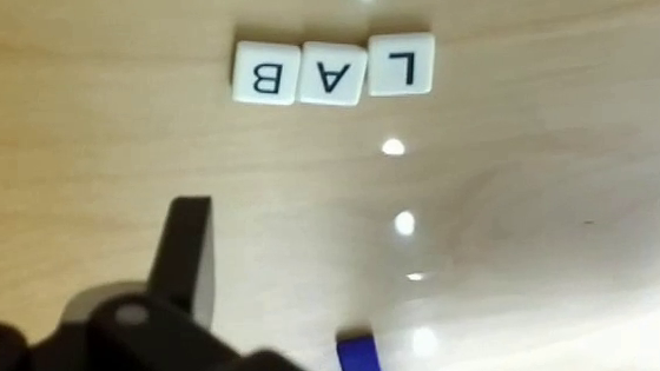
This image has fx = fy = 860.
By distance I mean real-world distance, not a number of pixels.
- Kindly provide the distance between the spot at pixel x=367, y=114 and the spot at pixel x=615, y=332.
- around 0.146 metres
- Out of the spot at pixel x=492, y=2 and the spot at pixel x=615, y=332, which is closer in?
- the spot at pixel x=492, y=2
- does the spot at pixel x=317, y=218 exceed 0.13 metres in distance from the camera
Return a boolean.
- true
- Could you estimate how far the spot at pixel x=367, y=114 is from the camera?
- around 0.262 metres
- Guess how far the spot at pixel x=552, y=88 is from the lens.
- around 0.261 metres
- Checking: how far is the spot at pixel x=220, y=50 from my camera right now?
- around 0.242 metres
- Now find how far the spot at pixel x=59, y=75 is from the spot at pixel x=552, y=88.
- around 0.145 metres
